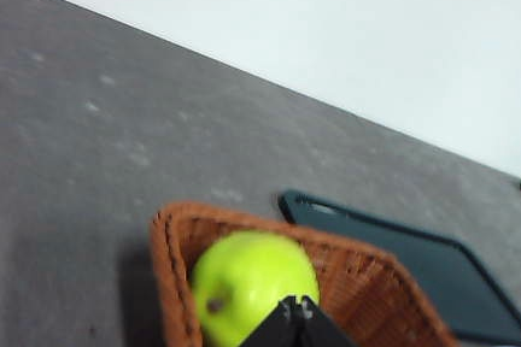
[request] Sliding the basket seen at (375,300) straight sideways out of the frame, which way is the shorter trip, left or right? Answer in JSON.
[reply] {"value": "right"}
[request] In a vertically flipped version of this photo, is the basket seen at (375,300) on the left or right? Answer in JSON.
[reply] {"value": "right"}
